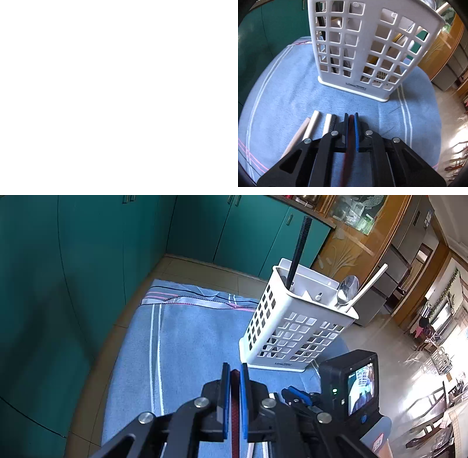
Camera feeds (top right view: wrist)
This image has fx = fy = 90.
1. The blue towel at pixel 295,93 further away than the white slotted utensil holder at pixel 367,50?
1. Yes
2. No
1
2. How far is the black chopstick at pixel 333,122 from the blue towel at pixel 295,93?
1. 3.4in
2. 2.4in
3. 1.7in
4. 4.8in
1
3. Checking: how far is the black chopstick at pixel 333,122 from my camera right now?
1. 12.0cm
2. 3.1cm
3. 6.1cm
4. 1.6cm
1
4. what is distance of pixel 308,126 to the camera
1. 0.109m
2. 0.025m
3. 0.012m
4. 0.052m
1
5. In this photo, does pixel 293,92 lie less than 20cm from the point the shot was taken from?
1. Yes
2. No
1
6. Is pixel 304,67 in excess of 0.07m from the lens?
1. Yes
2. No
1
